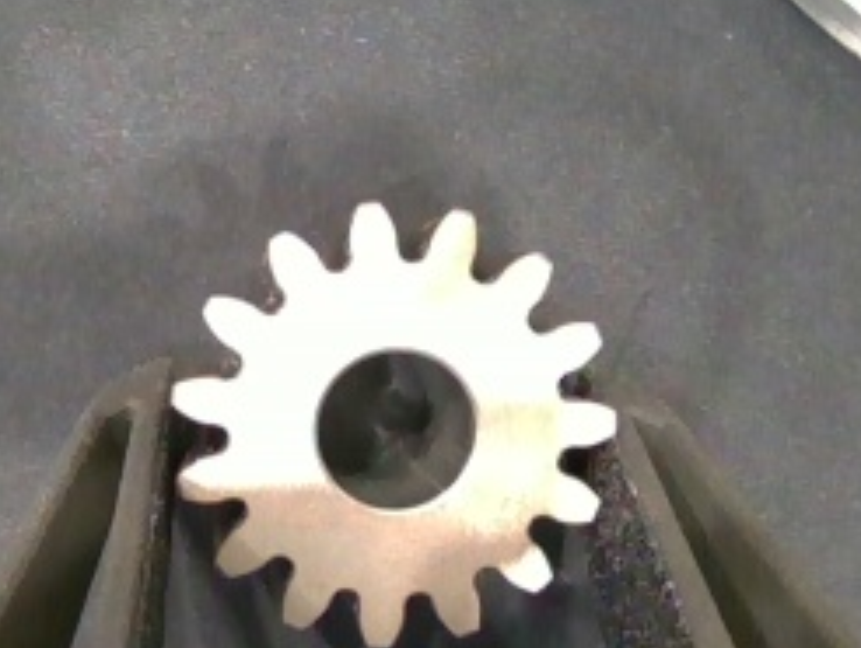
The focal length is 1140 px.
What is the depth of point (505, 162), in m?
0.13
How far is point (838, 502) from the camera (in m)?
0.14
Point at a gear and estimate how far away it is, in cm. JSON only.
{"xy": [397, 418], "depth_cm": 12.7}
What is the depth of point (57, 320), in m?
0.13
